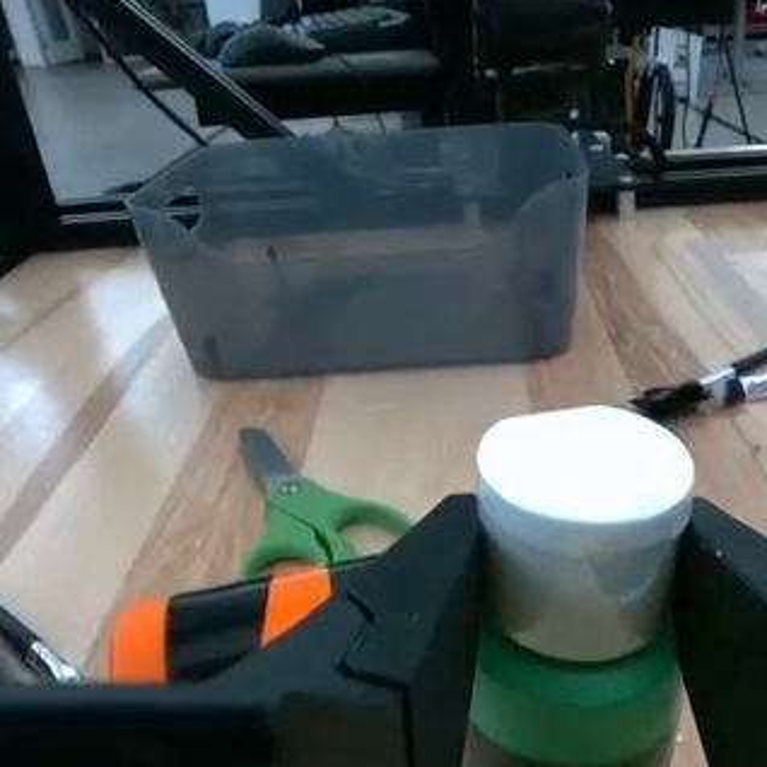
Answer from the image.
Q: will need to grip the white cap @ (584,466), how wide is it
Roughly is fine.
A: 22 mm
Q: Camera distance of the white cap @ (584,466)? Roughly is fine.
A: 93 mm
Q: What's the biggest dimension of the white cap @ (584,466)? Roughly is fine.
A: 32 mm
